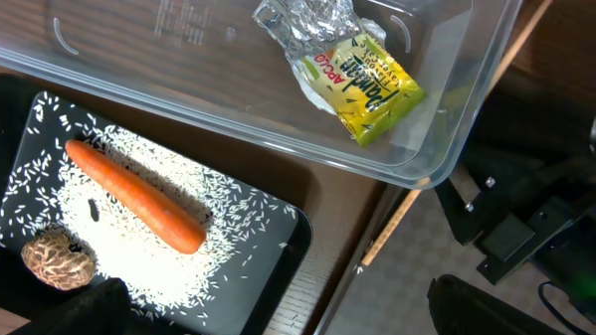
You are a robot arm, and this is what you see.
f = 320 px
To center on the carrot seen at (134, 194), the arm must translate left.
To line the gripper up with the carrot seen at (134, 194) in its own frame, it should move 119mm left and 55mm down.
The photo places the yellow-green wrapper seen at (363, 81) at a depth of 232mm.
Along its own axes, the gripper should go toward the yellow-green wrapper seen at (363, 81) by 60mm right and 34mm up.
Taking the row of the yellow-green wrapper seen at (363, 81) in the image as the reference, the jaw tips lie below it.
